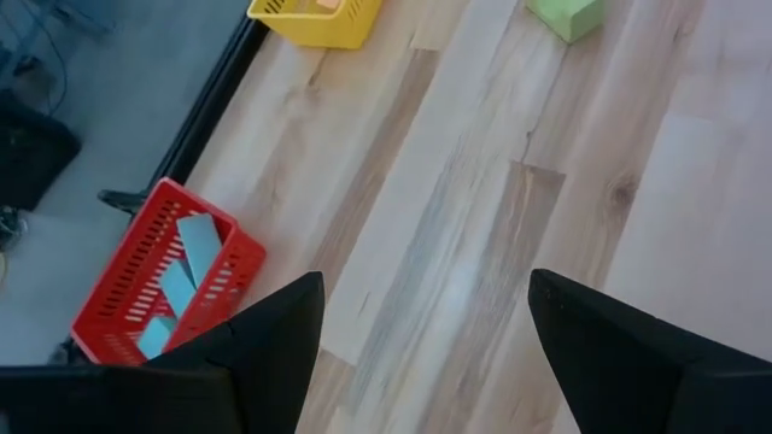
Q: Which side of the light blue block at (159,329) do I put my fingers on to slide it farther from the gripper, left or right, in the camera view? Return JSON.
A: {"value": "right"}
Q: To help a person at the camera spot the light blue block at (159,329), should I tell them it's left or right of the notched light green block at (572,17)? Return JSON.
A: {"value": "left"}
Q: Pulling the notched light green block at (572,17) to centre it in the picture: is the leading edge its right or left side? Return JSON.
A: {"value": "left"}
